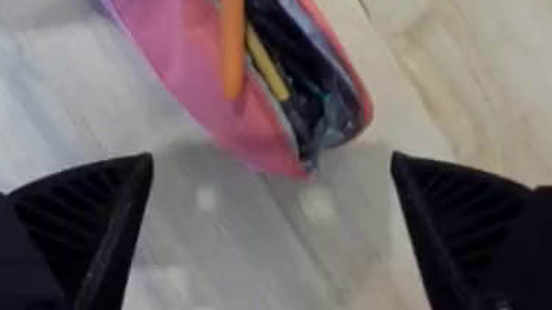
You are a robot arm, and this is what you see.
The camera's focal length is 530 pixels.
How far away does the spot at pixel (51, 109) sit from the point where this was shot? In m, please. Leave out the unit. 0.37
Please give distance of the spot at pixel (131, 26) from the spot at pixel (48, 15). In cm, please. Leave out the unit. 7
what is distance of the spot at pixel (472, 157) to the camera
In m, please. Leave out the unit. 0.42
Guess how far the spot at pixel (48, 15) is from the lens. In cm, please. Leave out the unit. 37
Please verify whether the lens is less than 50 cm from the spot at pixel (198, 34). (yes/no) yes
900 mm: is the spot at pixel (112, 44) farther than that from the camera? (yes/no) no
